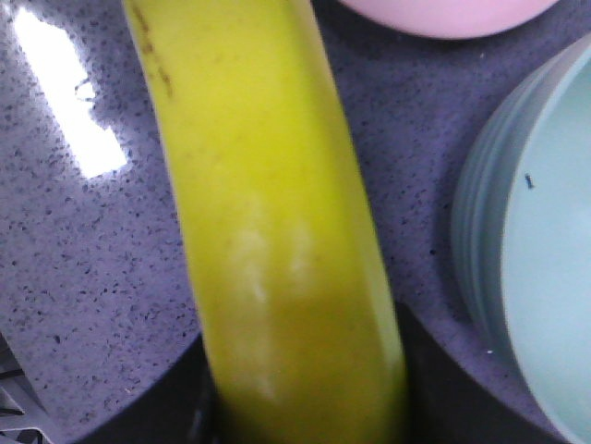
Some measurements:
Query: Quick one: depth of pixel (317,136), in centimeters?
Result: 7.9 centimeters or so.
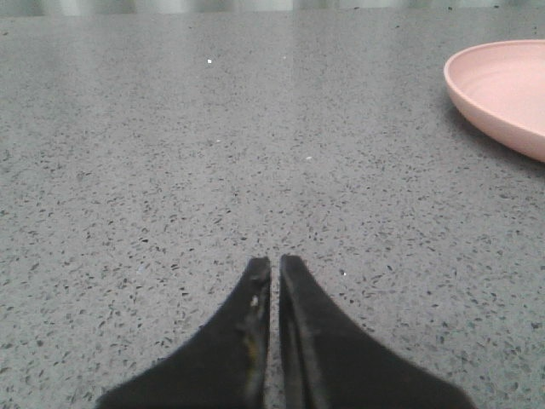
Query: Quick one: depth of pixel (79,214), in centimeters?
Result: 21.3 centimeters or so.
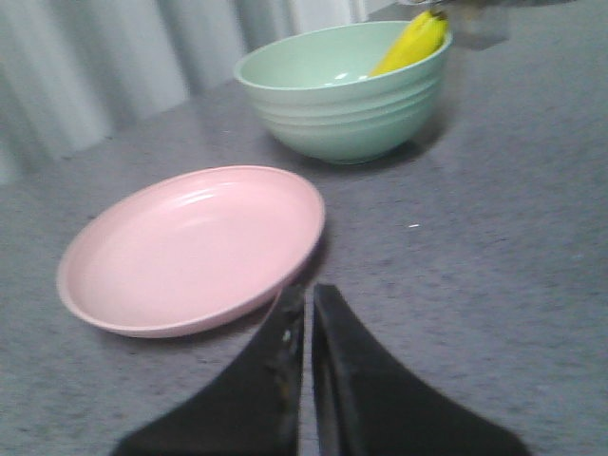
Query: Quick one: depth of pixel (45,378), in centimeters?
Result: 28.8 centimeters or so.
